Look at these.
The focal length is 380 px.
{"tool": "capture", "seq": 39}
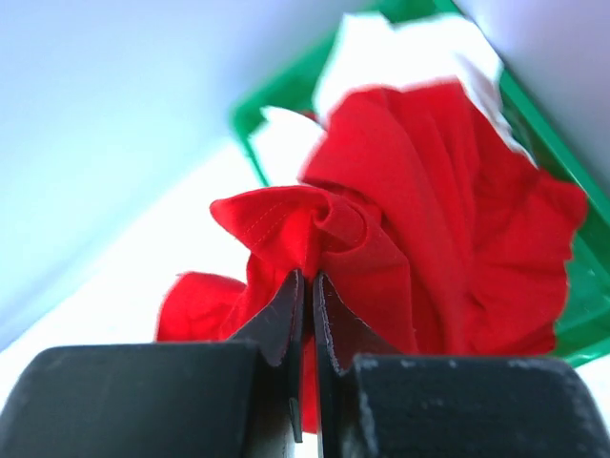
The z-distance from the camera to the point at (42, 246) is 472 mm.
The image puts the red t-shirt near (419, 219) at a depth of 198 mm.
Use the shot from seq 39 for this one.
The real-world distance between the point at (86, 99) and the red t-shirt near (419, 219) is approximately 313 mm.
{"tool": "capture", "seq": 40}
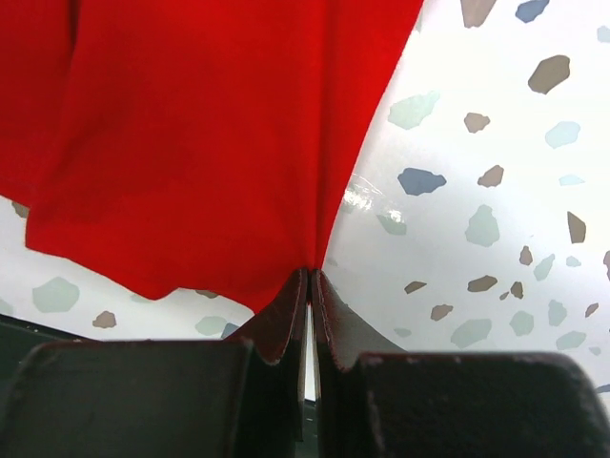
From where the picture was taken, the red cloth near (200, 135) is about 134 mm away.
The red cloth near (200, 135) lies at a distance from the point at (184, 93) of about 14 mm.
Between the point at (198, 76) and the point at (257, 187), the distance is 43 mm.
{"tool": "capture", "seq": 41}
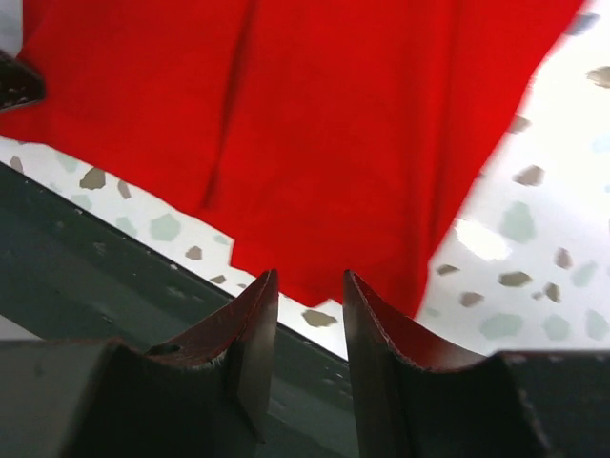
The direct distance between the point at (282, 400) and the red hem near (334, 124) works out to 171 mm.
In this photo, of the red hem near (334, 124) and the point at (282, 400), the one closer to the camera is the red hem near (334, 124).
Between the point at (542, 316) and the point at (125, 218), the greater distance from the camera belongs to the point at (125, 218).
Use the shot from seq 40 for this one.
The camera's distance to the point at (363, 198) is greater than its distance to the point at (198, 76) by 26 mm.
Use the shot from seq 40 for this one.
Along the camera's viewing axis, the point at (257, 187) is 142 mm out.
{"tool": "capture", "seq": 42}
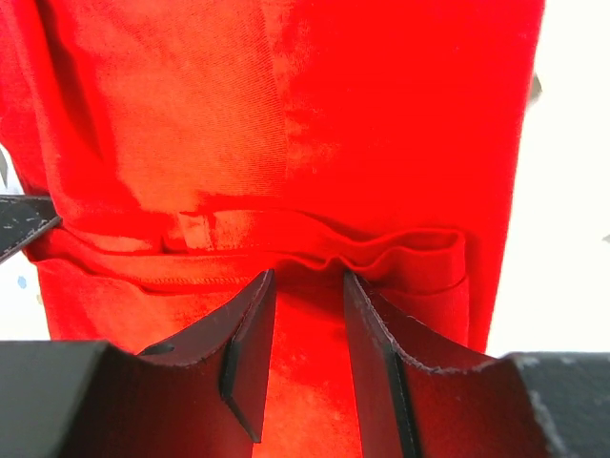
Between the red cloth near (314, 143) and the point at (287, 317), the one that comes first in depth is the red cloth near (314, 143).
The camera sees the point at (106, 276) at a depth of 206 mm.
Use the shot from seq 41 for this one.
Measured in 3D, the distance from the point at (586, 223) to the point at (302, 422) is 194 mm.
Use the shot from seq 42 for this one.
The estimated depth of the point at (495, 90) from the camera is 109 mm.
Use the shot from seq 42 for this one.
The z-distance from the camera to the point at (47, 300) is 233 mm.
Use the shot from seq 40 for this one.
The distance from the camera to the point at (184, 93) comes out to 128 mm.
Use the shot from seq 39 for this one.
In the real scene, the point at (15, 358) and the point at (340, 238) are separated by 671 mm, point to point.
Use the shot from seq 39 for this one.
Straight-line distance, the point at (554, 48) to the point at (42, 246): 579 mm.
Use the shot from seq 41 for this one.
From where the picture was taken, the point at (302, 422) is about 239 mm away.
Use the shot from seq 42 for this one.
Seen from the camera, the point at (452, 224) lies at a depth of 128 mm.
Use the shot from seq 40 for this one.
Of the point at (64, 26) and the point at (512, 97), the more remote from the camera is the point at (512, 97).
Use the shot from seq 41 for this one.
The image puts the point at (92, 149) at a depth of 203 mm.
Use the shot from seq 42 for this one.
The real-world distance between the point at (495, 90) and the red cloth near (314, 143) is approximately 60 mm.
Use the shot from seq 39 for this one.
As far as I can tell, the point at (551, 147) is 303 mm from the camera.
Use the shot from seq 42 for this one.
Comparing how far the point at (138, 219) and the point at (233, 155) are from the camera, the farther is the point at (138, 219).
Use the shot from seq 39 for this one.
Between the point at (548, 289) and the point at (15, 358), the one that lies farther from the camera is the point at (15, 358).
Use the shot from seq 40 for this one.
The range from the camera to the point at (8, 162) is 132 mm.
